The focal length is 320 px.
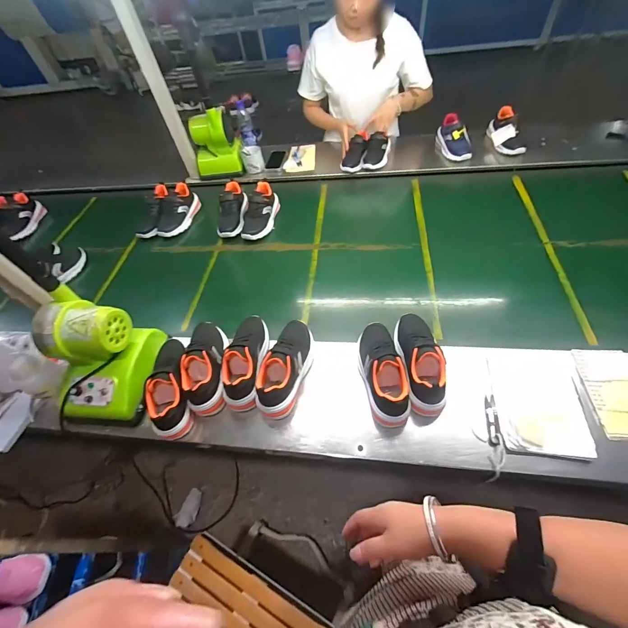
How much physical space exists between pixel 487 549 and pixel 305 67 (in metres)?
1.590

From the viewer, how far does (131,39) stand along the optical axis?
102.4cm

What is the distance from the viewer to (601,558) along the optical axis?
0.289 m

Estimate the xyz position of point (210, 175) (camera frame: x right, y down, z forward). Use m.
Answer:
(-0.449, -0.600, 1.376)

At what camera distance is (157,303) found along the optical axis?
4.428 feet

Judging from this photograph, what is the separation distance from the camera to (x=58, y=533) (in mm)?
1337

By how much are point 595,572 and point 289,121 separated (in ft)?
8.849

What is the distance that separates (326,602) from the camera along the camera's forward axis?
1007mm

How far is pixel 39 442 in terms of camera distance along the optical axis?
56.97 inches

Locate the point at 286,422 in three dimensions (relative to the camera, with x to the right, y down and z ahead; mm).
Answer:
(-61, 239, 695)

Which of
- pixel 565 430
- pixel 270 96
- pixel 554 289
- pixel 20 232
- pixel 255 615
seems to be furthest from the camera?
pixel 270 96

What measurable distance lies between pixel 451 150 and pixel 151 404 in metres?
1.357

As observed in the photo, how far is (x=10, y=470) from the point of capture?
53.93 inches

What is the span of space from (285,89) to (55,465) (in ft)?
8.502

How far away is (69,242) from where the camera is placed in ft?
4.392

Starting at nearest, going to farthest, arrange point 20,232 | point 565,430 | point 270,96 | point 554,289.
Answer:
1. point 565,430
2. point 554,289
3. point 20,232
4. point 270,96

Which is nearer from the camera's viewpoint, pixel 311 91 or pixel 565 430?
pixel 565 430

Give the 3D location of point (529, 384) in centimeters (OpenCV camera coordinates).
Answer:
(46.3, 15.1, 68.1)

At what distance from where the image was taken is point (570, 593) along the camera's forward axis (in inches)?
11.75

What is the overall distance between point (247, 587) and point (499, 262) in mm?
1280

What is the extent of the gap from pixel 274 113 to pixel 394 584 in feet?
8.848

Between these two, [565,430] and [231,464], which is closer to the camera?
[565,430]

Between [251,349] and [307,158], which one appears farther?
[307,158]
